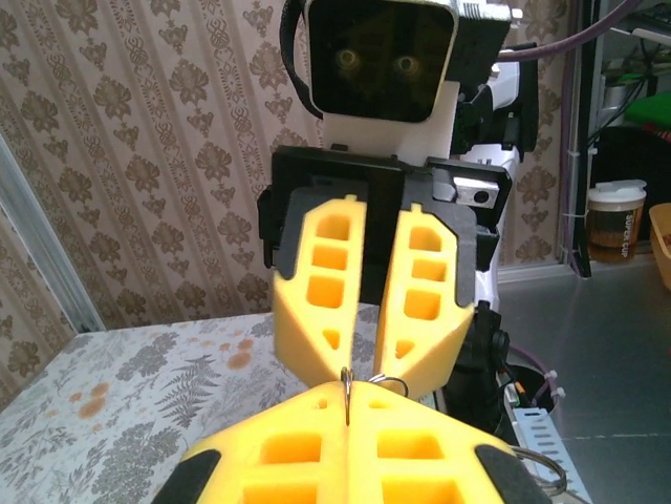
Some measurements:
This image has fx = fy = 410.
If the cup were exchanged with the wallpaper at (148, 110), would the cup have to travel leftward in the camera's view?
=> Yes
If the gripper is at the image centre, which way, right or left, must it move in the image to get away from the wallpaper?
=> Right
